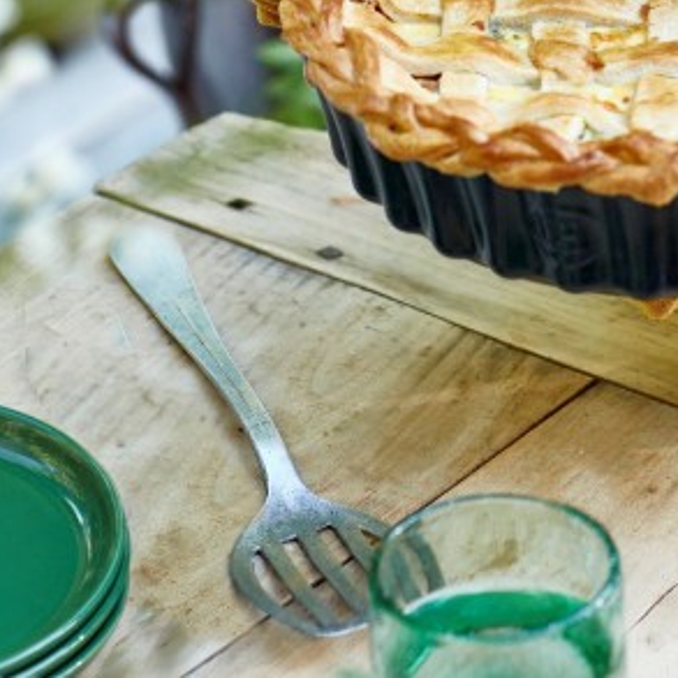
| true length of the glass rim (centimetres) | 8.0 |
